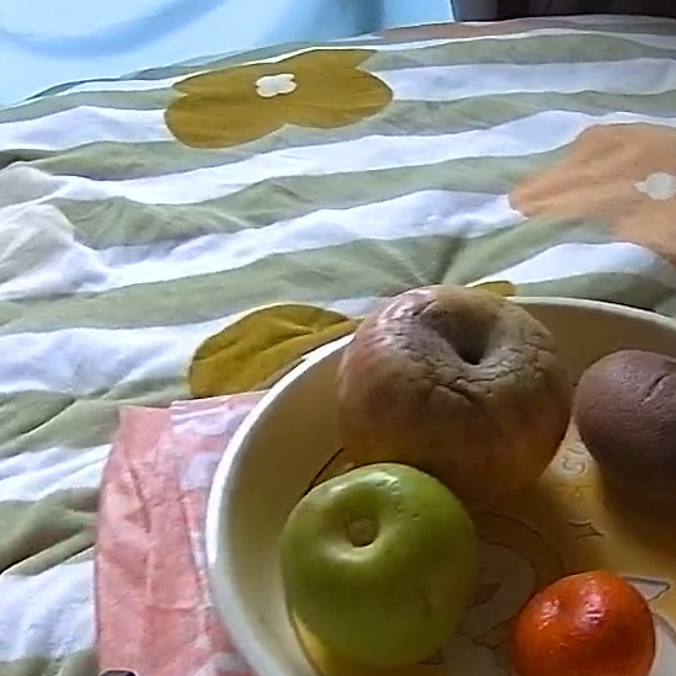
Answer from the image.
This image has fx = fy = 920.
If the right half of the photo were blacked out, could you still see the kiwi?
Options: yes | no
no
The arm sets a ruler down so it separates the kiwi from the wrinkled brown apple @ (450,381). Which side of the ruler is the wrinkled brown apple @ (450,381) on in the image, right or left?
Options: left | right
left
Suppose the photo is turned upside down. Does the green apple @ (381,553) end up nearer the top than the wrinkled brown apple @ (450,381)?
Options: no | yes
yes
